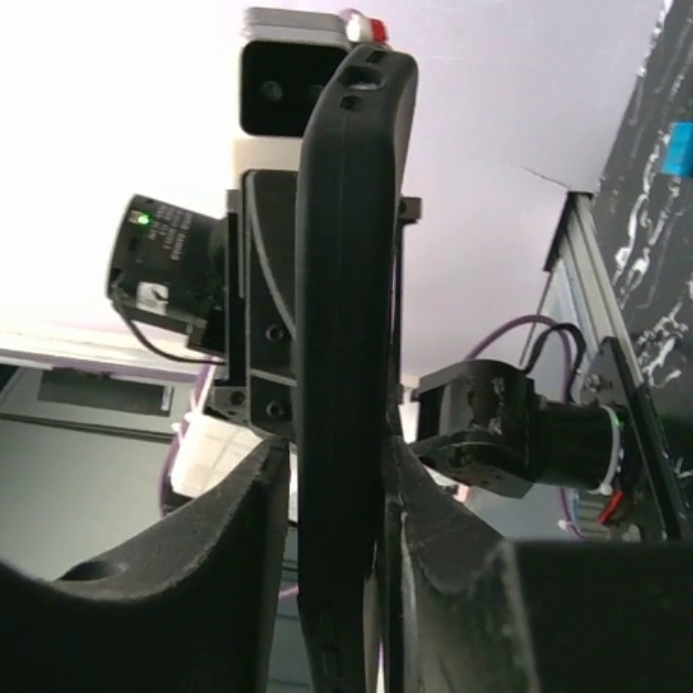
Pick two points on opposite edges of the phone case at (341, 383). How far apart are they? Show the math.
Physical span ≈ 1.6 cm
Edge pixels: (296, 380), (388, 388)
Span in pixels = √((388 - 296)² + (388 - 380)²) = 92 px
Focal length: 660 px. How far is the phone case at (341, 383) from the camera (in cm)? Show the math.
Distance = focal length · physical span / span in pixels = 660 · 1.6 / 92 = 11.5 cm
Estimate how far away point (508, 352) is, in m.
0.82
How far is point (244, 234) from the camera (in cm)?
25.9
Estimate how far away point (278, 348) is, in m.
0.25
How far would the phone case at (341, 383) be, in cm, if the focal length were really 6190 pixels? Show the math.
Distance = focal length · physical span / span in pixels = 6190 · 1.6 / 92 = 107.7 cm
